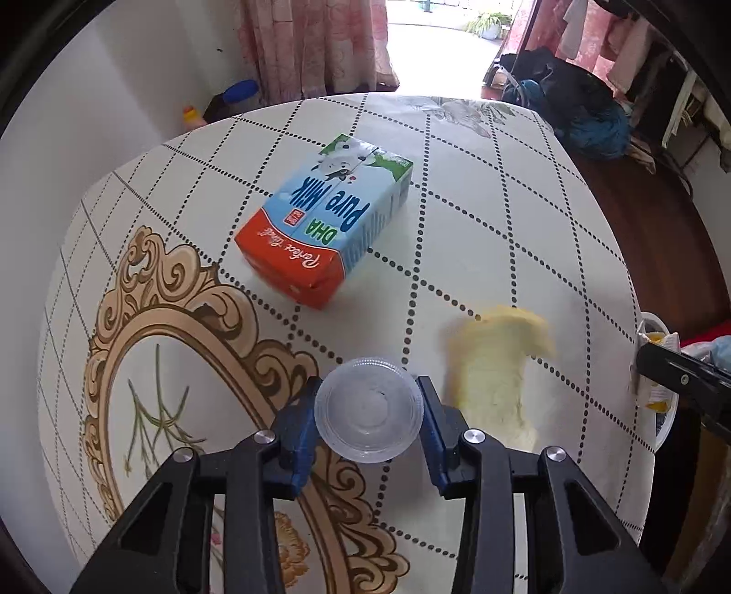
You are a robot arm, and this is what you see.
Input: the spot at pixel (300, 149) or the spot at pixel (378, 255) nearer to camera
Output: The spot at pixel (378, 255) sits closer.
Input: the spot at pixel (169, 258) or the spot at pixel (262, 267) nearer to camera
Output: The spot at pixel (262, 267) sits closer.
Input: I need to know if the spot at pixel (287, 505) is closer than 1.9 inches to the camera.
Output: No
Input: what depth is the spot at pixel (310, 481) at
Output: I'd say 4.5 inches.
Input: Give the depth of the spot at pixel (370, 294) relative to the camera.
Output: I'd say 5.7 inches.
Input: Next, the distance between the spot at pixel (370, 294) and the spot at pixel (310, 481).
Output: Approximately 3.9 inches.
